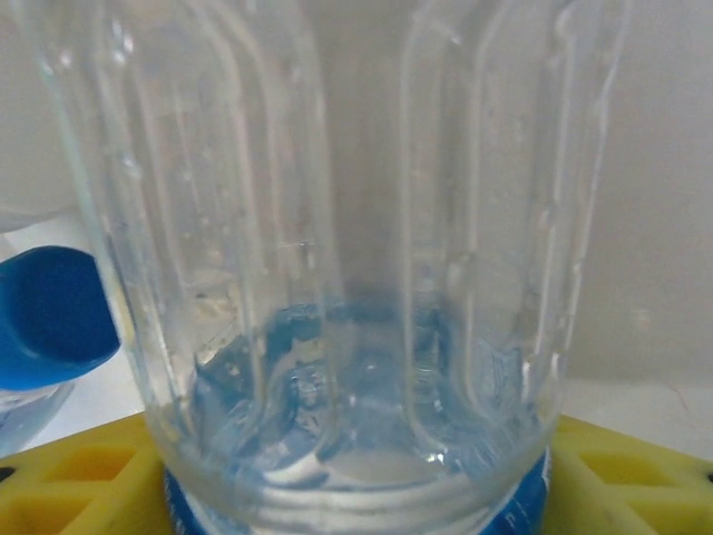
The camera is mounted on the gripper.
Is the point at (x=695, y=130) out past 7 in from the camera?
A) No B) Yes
A
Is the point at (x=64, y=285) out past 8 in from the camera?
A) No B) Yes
A
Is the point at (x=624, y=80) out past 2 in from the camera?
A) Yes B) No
A
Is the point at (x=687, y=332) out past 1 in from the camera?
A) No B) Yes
B
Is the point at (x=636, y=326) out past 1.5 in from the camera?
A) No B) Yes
B
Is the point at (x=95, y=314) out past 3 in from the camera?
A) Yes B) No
A
